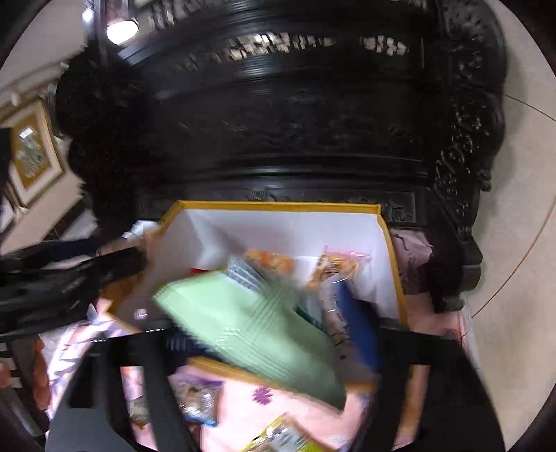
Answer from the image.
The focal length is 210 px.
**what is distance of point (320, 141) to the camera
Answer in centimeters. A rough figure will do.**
32

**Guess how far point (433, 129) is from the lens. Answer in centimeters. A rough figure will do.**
25

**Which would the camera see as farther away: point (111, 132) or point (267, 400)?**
point (111, 132)

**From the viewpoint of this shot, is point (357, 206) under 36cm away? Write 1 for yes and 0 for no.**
1

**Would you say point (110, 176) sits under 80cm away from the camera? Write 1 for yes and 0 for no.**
1

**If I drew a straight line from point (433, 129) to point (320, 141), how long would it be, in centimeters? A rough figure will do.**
20

